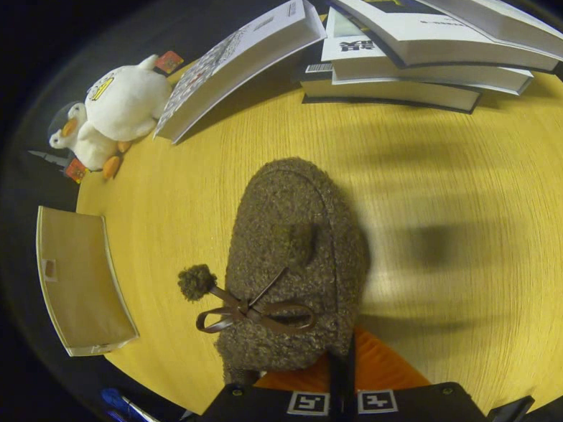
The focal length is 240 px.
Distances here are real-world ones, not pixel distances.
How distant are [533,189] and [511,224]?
1.90 inches

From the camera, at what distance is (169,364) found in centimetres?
24.9

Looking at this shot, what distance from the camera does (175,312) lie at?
245mm

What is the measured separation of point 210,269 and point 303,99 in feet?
0.710

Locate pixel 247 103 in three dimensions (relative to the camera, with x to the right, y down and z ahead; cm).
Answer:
(-4.8, -14.5, 25.2)

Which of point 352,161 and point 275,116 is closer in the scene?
point 352,161

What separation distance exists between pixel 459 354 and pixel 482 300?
0.058 m

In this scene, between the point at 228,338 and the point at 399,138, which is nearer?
the point at 228,338

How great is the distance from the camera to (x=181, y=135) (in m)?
0.278

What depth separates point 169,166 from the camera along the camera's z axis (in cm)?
29.0

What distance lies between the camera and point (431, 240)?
14.8 centimetres

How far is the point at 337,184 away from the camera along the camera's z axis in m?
0.188

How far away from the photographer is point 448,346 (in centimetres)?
12.1

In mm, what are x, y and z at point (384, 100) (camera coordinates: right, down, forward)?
(86, -122, 182)

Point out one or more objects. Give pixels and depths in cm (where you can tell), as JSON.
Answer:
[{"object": "beige storage box", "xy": [81, 279]}, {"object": "yellow round table", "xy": [508, 207], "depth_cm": 12.3}, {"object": "brown fuzzy shoe", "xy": [296, 243]}, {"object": "white plush duck", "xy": [113, 114]}]

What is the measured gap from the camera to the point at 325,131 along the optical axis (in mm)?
202

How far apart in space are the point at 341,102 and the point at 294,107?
4.8 centimetres
